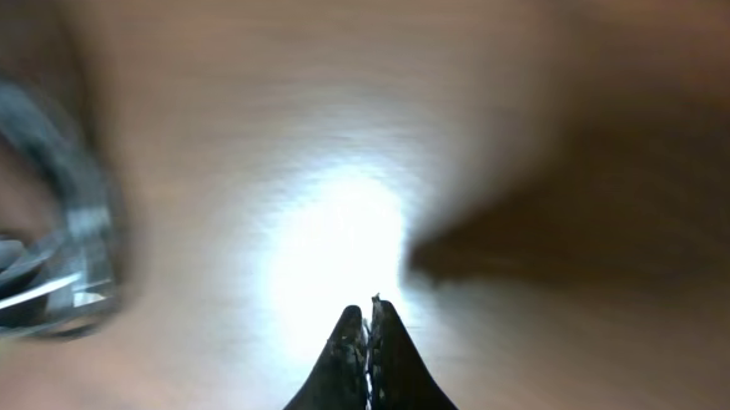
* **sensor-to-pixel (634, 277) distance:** 92 millimeters
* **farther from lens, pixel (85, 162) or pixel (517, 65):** pixel (85, 162)
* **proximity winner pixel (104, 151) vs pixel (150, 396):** pixel (104, 151)
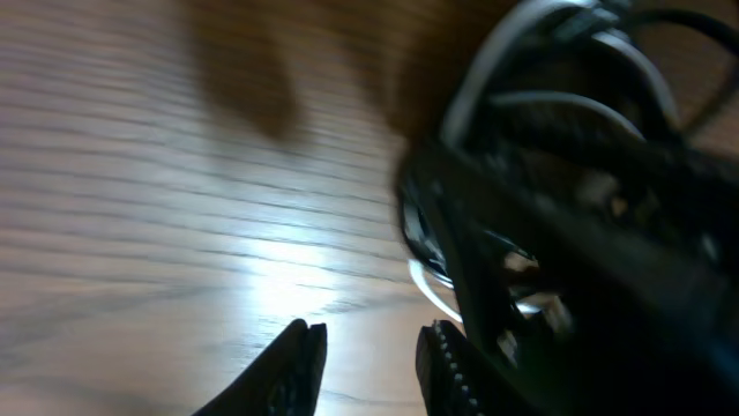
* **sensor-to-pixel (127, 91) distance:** 110 millimeters
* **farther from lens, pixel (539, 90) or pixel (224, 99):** pixel (539, 90)
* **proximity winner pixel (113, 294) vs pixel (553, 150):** pixel (553, 150)
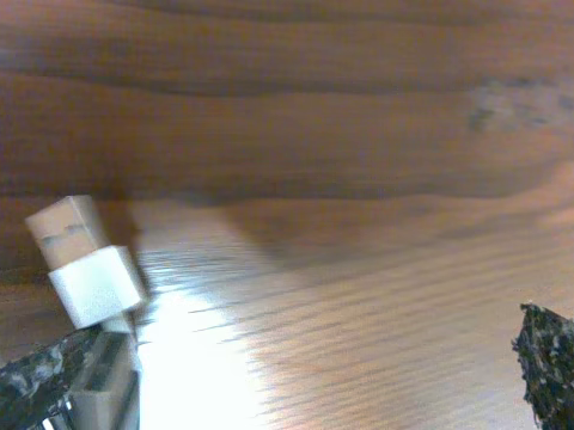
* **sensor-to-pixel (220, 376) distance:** 114 millimeters
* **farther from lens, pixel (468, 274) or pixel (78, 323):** pixel (468, 274)
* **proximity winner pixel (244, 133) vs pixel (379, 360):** pixel (244, 133)
